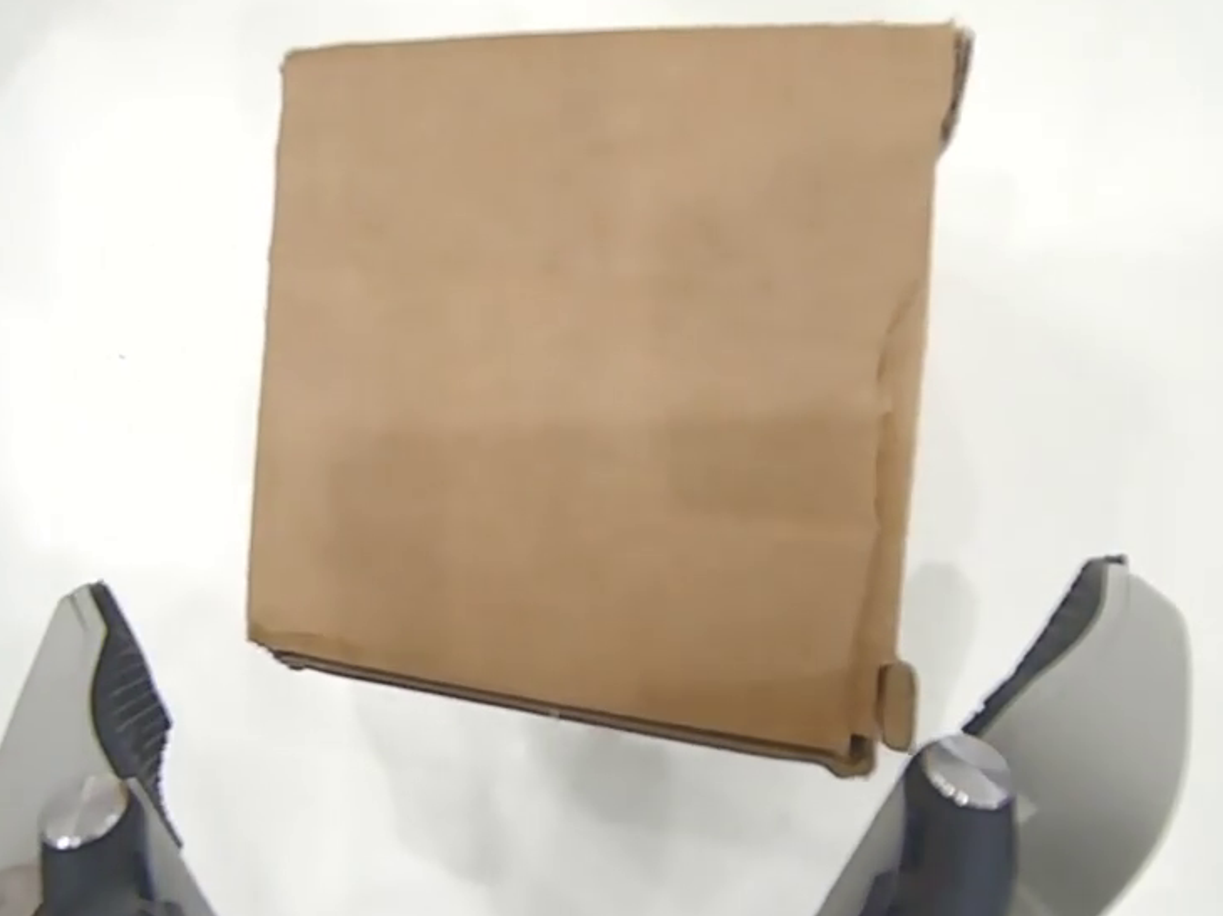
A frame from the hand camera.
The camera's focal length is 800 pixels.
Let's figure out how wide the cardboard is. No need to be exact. 8 centimeters
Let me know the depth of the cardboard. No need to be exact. 9 centimeters
